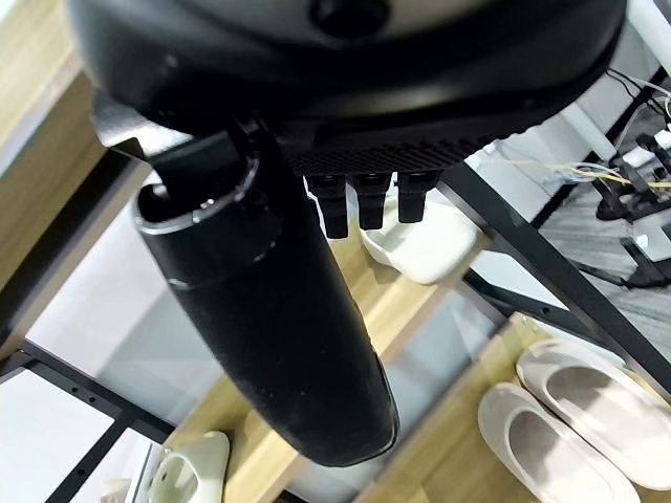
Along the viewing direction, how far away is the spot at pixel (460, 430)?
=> 602 millimetres
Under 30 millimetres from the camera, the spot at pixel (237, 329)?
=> No
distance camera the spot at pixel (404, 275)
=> 404 millimetres
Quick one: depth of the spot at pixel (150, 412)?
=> 617 millimetres
